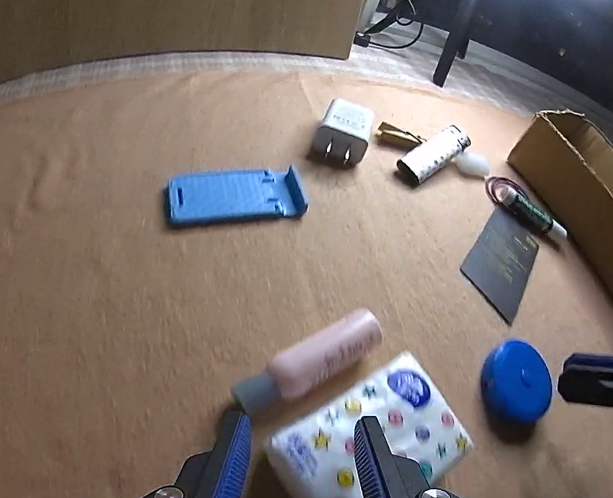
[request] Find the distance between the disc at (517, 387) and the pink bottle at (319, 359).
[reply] 110 millimetres
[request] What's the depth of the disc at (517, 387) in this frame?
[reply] 172 millimetres
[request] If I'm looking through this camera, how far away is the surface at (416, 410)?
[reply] 140 millimetres
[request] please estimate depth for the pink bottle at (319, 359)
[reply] 154 millimetres
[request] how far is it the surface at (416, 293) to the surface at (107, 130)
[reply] 236 millimetres
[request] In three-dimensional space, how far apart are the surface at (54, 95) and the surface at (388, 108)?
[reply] 296 millimetres
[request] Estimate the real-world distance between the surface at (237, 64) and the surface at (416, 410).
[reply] 331 millimetres
